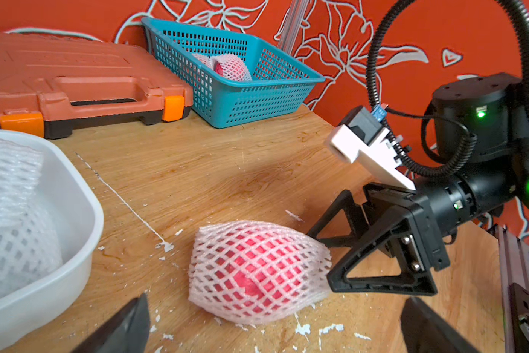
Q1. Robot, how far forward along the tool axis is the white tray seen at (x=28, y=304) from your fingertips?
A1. Approx. 0.037 m.

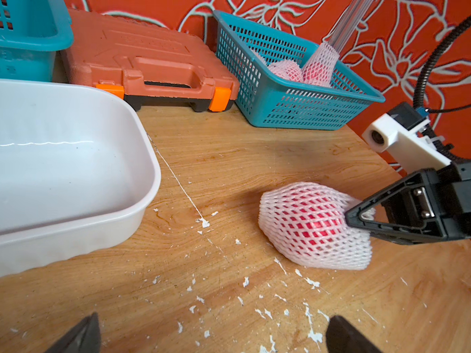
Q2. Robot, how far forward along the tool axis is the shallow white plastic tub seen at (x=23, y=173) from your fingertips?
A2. Approx. 0.151 m.

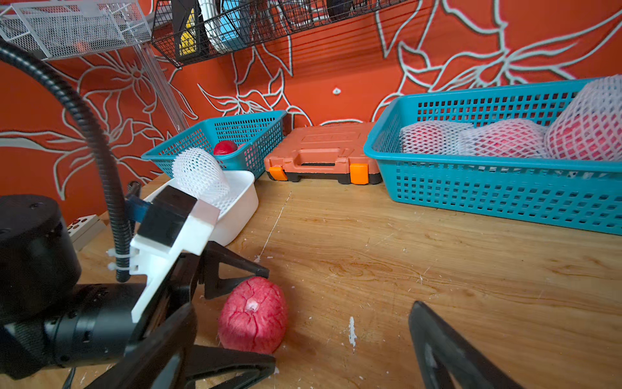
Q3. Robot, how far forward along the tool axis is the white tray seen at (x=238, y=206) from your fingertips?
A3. Approx. 0.275 m.

